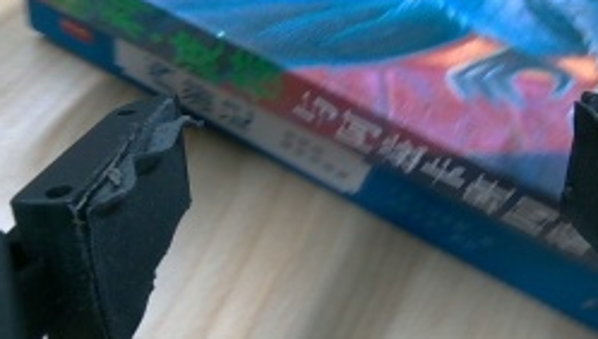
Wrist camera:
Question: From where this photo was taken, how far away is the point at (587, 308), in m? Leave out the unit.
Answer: 0.146

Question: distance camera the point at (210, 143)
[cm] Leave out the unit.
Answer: 16.7

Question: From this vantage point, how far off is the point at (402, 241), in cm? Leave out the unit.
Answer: 15.9

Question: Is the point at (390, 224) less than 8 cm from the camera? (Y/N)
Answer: N.

